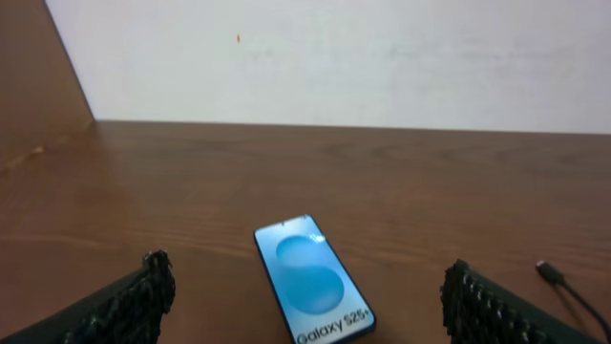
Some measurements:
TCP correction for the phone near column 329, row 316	Right 0.8 inches; down 6.4 inches
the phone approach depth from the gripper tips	4.6 inches
